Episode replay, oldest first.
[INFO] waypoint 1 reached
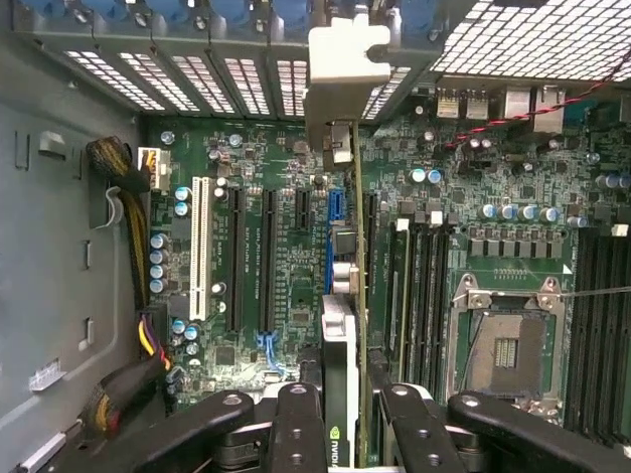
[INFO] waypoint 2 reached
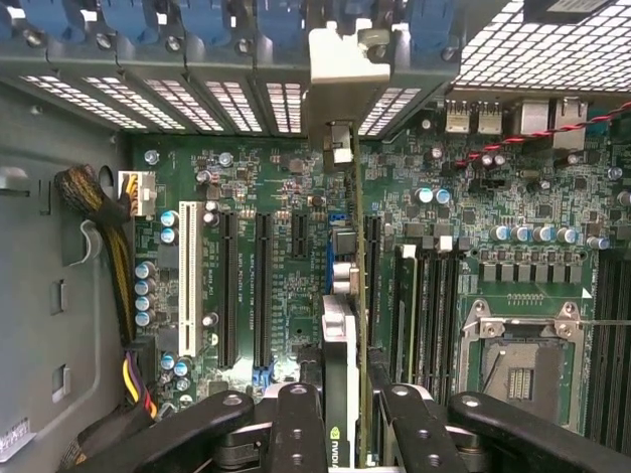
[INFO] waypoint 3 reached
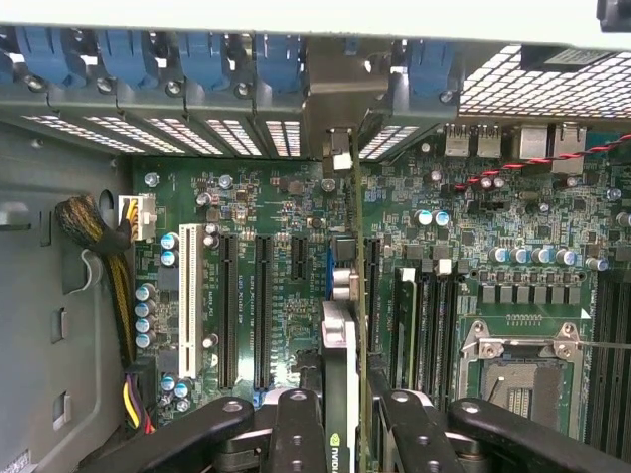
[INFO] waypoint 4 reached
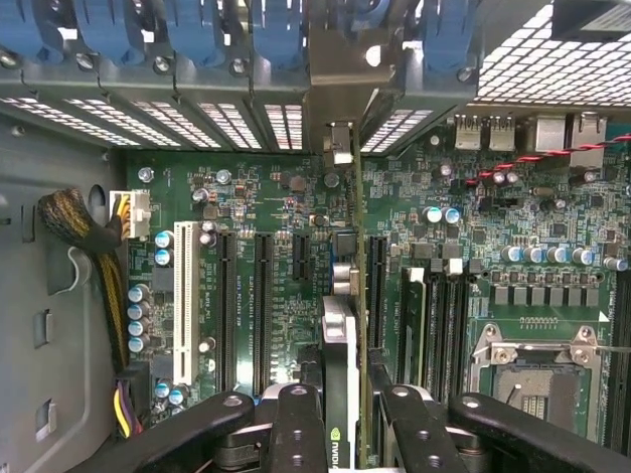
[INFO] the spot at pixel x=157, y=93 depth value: 4.4 inches.
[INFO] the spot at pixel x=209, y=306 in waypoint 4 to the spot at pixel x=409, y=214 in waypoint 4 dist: 4.7 inches.
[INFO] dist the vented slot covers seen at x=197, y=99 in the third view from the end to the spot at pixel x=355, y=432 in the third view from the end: 5.2 inches.
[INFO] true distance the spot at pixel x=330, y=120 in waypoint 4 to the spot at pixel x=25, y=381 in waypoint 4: 5.9 inches.
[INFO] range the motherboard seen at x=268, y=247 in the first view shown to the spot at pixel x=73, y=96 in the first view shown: 4.9 inches.
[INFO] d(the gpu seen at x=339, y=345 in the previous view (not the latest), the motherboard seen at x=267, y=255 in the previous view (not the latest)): 4.0 inches.
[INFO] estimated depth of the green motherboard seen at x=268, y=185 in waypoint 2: 8.9 inches.
